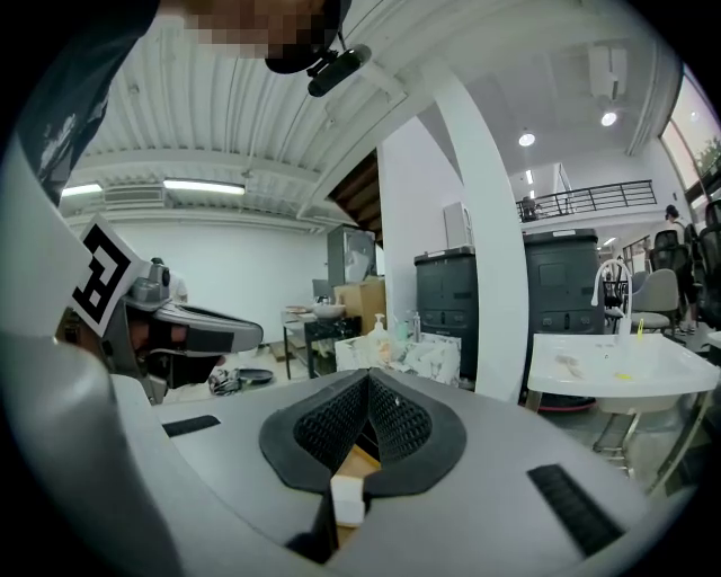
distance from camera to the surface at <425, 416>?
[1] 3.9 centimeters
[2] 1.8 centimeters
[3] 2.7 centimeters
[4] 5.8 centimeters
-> 4
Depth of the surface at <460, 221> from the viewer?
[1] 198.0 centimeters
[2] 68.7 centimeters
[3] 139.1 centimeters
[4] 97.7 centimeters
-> 1
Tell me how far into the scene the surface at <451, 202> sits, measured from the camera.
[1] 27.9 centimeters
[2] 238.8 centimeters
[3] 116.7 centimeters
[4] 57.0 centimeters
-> 2
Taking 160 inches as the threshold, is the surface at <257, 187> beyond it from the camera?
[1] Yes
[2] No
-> 2
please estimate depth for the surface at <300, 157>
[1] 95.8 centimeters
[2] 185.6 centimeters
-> 2
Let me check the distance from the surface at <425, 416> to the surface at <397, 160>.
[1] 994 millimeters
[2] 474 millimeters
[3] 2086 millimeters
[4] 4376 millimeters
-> 3
